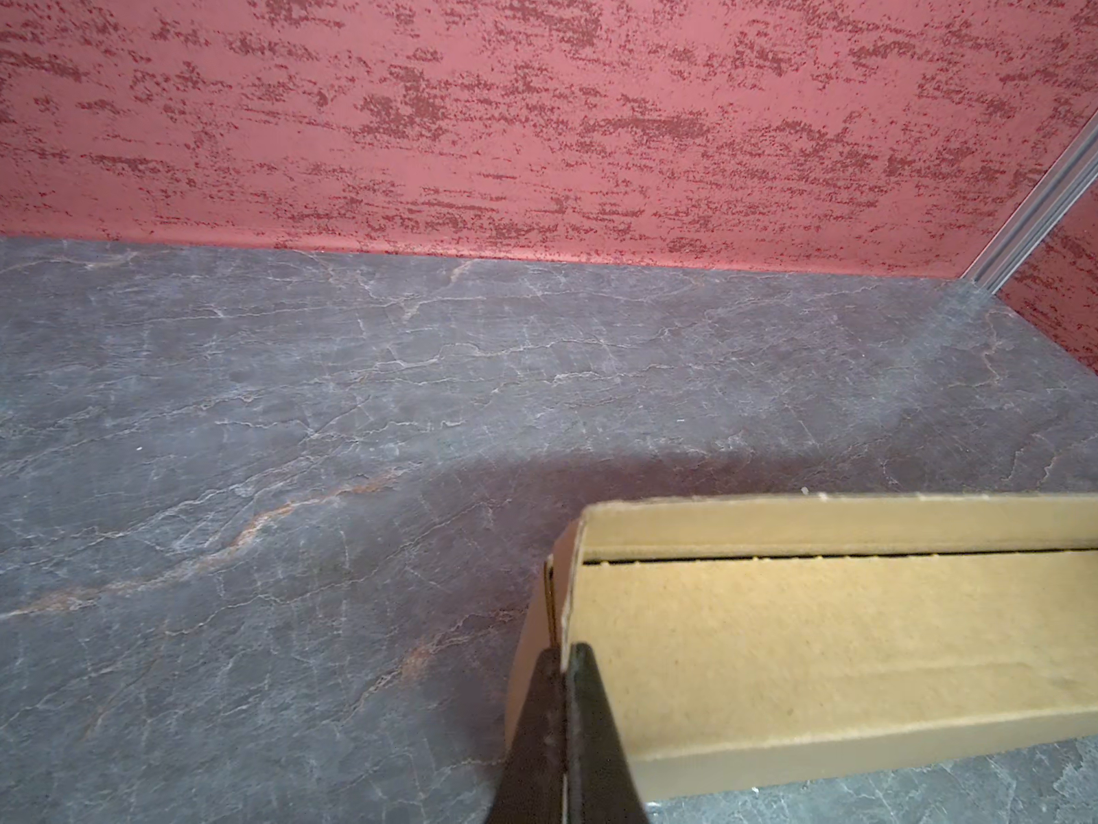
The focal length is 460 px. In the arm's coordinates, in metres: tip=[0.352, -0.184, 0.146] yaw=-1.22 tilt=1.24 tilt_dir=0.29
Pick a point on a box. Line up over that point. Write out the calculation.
Box: pixel (814, 636)
Where the gripper would land: (505, 790)
Error right in the picture ≈ 0.080 m
Error up in the picture ≈ 0.021 m
Picture right, in the arm's axes = (cos(yaw), sin(yaw)) = (cos(-1.22), sin(-1.22)) = (0.344, -0.939)
Picture up, in the arm's axes = (-sin(yaw), cos(yaw)) = (0.939, 0.344)
Move = error right × picture right + error up × picture up = 0.080 × (0.344, -0.939) + 0.021 × (0.939, 0.344) = (0.047, -0.068) m
New position = tip + move = (0.352, -0.184) + (0.047, -0.068) = (0.399, -0.252) m
Length of the move = √(0.047² + (-0.068)²) = 0.083 m
Lined up before moving (within 0.02 m)? 0.083 ≥ 0.02, so no
